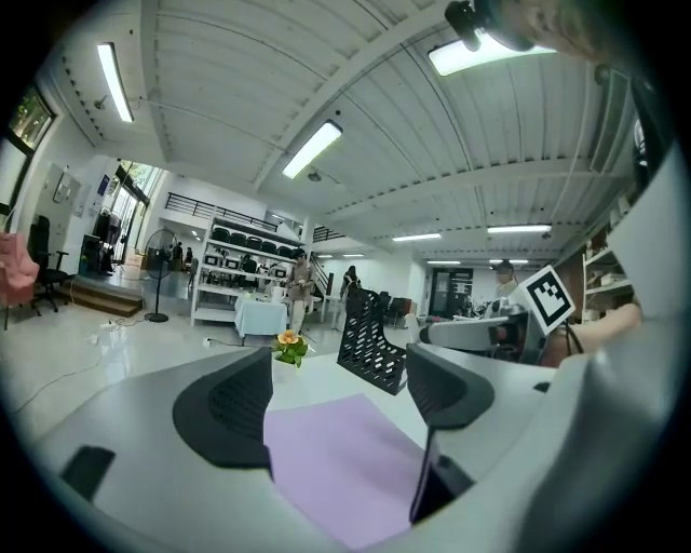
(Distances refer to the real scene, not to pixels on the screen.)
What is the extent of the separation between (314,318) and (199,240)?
7.45 metres

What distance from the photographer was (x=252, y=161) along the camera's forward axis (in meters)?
2.25

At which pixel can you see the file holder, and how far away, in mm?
(373, 337), 513 mm

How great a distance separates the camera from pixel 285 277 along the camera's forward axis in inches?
126.28

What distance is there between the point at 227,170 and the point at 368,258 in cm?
486.5

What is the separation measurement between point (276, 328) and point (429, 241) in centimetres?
455.5

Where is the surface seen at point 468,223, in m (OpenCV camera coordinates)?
(2.834, -1.069, 3.067)

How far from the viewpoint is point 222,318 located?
92.68 inches

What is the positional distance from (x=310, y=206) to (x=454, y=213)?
3253mm

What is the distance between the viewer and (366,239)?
4.97 m

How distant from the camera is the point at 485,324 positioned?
14.2 centimetres

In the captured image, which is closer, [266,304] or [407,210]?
[266,304]

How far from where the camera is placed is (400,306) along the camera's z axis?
4.95 metres

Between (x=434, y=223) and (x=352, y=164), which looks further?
(x=434, y=223)

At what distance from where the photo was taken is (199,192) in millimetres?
5478

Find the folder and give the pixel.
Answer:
[346, 454]

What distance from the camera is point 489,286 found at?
4244 mm

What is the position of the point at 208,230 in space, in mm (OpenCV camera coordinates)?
(-2161, -643, 2163)

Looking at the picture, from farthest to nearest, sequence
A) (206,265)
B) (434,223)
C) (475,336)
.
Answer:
(434,223)
(206,265)
(475,336)
